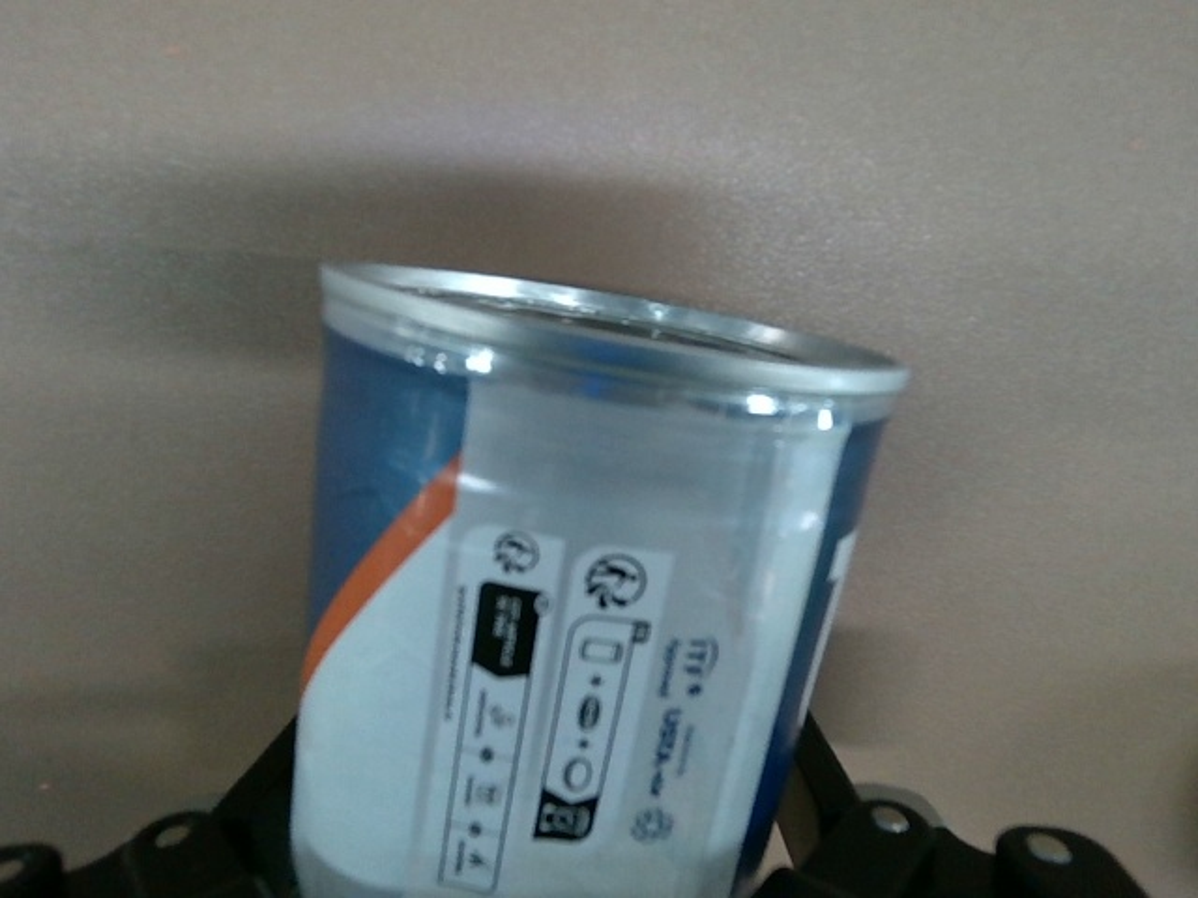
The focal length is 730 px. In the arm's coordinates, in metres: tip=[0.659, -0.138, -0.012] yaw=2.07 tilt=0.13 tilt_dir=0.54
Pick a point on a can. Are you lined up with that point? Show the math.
Can: pixel (588, 494)
Spot straight below the gripper: (556, 715)
Offset right in the picture ≈ 0.009 m
Offset up in the picture ≈ 0.075 m
Picture right, in the arm's axes = (cos(yaw), sin(yaw)) = (cos(2.07), sin(2.07)) = (-0.479, 0.878)
Picture up, in the arm's axes = (-sin(yaw), cos(yaw)) = (-0.878, -0.479)
Move = offset right × picture right + offset up × picture up = 0.009 × (-0.479, 0.878) + 0.075 × (-0.878, -0.479) = (-0.070, -0.028) m
Goal = tip + move = (0.659, -0.138) + (-0.070, -0.028) = (0.589, -0.166) m
Distance to move = √((-0.070)² + (-0.028)²) = 0.075 m
Lined up (within 0.02 m)? 0.075 ≥ 0.02, so no
